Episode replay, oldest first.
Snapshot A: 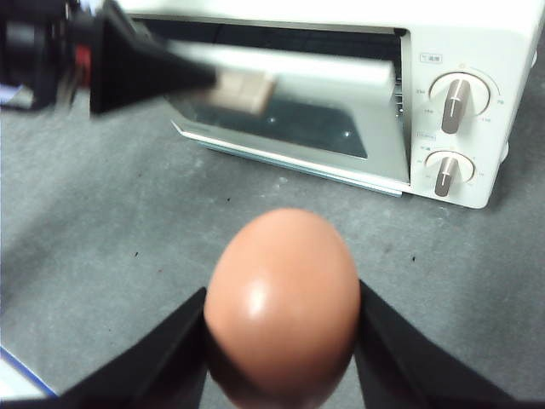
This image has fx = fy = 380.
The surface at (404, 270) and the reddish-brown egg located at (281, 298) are 29.0 centimetres apart.
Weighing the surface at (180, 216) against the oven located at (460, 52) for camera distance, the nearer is the oven located at (460, 52).
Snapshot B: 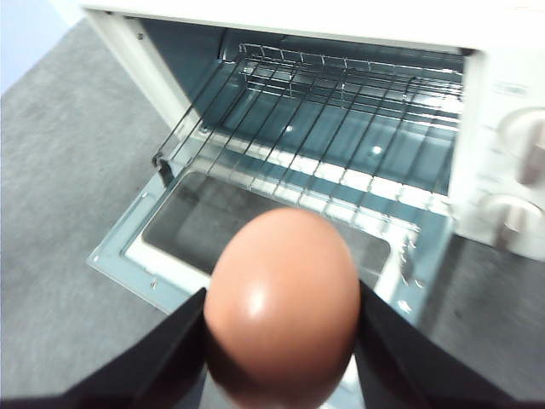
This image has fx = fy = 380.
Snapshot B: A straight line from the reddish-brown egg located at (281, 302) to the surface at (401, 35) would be 14.6 centimetres long.
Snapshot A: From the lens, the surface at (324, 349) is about 8.8 centimetres away.
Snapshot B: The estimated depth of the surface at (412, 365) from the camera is 7.5 centimetres.
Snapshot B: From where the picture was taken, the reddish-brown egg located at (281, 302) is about 8.9 centimetres away.
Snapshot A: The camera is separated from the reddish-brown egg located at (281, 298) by 8.8 centimetres.
